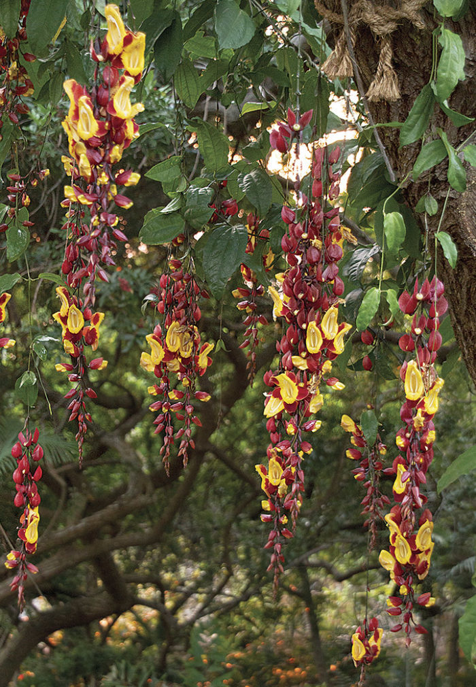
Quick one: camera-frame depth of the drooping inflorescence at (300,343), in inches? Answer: 48.1 in
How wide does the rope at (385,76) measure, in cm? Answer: 2.9 cm
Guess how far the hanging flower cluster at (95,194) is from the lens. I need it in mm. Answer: 1087 mm
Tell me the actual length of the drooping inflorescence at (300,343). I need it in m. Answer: 0.579 m
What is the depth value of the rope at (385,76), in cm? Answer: 134.2 cm
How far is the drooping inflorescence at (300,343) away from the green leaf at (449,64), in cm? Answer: 38.6 cm
